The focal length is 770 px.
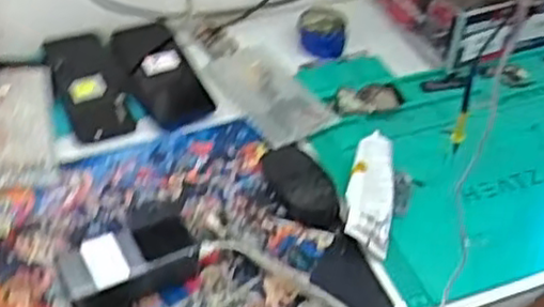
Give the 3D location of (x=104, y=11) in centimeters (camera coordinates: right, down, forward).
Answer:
(-19.5, -16.6, 88.7)

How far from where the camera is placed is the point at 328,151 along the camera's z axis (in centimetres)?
90.5

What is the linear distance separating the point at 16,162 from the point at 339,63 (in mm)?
433

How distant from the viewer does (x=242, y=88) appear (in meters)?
0.948

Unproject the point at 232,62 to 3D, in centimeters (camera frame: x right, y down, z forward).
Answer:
(-5.1, -11.7, 99.2)

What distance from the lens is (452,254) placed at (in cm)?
84.2

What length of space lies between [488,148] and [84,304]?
507 millimetres

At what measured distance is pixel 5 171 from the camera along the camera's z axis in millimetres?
802

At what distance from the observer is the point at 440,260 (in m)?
0.831

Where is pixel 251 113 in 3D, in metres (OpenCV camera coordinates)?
(-0.024, -0.047, 0.913)

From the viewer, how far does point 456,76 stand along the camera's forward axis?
1.034m

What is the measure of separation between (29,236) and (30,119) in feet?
0.480

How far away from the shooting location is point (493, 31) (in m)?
0.992

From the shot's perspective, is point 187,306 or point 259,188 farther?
point 259,188

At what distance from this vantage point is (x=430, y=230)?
85.9 centimetres

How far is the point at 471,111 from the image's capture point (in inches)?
38.88

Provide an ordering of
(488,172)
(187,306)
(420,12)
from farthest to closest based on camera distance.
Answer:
1. (420,12)
2. (488,172)
3. (187,306)

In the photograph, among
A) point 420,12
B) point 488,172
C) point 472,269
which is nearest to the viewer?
point 472,269

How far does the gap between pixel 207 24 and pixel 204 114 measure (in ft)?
0.535

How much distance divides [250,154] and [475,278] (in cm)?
27.5

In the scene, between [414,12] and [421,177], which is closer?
[421,177]

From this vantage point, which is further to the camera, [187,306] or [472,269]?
[472,269]

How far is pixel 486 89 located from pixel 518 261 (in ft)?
0.805
